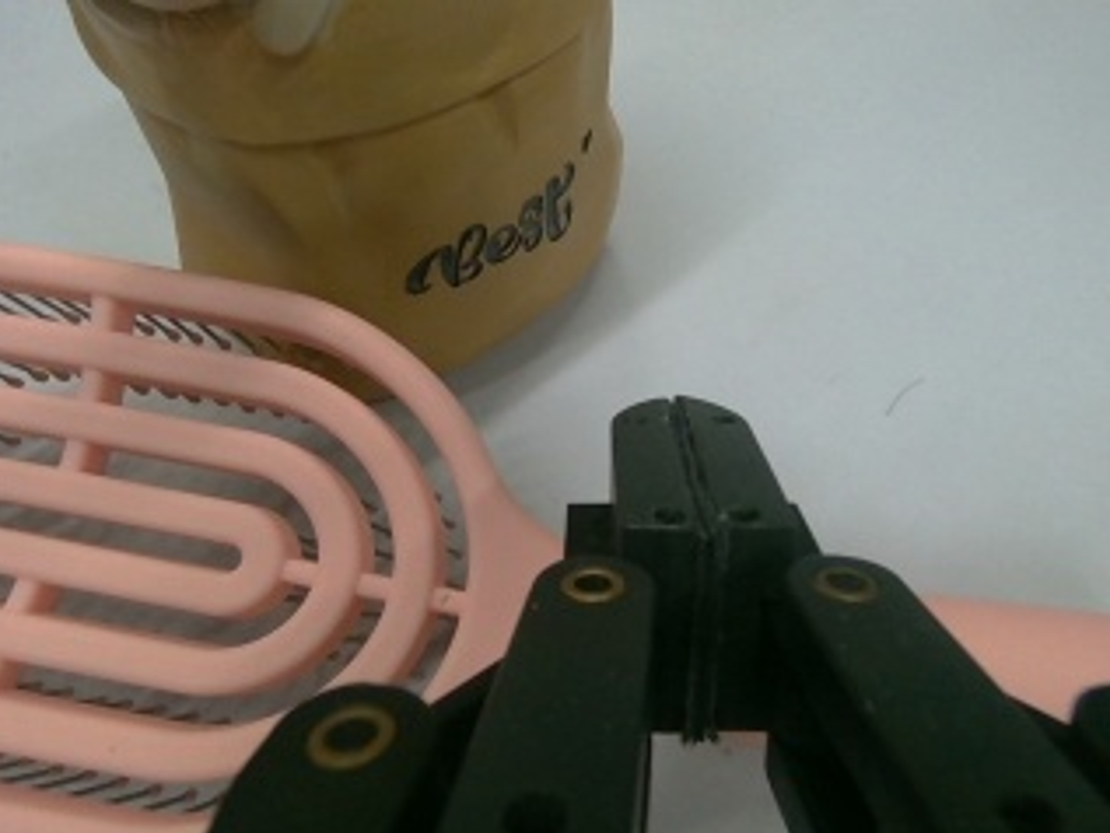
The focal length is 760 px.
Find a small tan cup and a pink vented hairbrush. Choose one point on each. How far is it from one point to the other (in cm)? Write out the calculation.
Small tan cup: pixel (386, 152), depth ≈ 9.9 cm
Pink vented hairbrush: pixel (250, 509), depth ≈ 9.9 cm
Difference across the image ≈ 5.0 cm
Depth difference = 9.9 - 9.9 = 0.0 cm
Straight-line distance = √(difference across the image² + depth difference²) = √(5.0² + 0.0²) = 5.0 cm
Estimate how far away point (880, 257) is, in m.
0.17
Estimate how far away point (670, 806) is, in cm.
11.2
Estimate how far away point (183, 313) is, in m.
0.10
